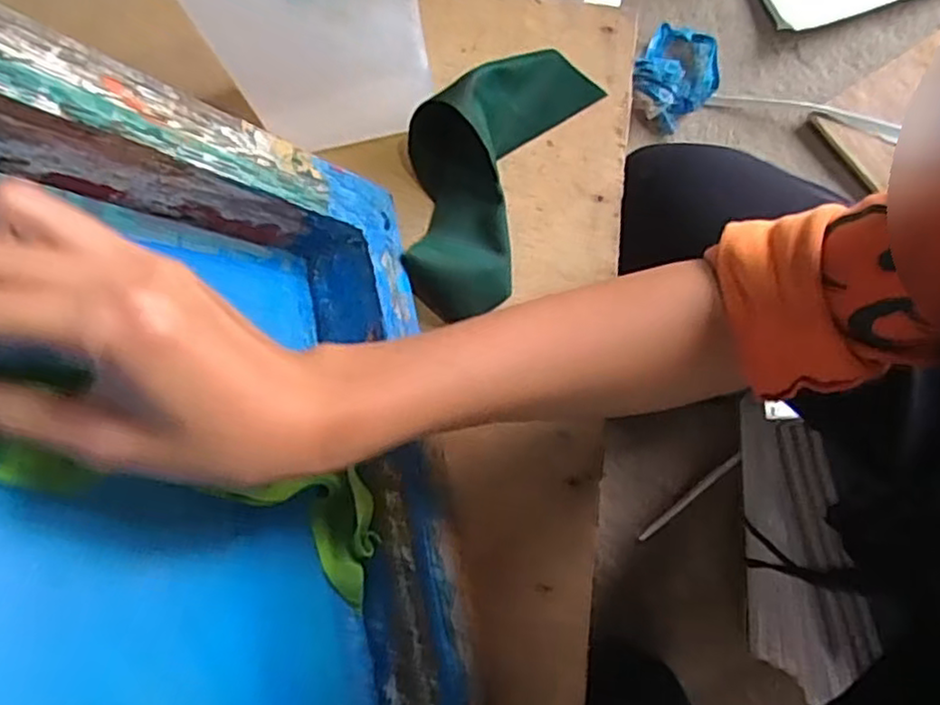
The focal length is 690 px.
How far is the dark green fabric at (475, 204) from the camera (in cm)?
39.0
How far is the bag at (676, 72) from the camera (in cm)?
83.5
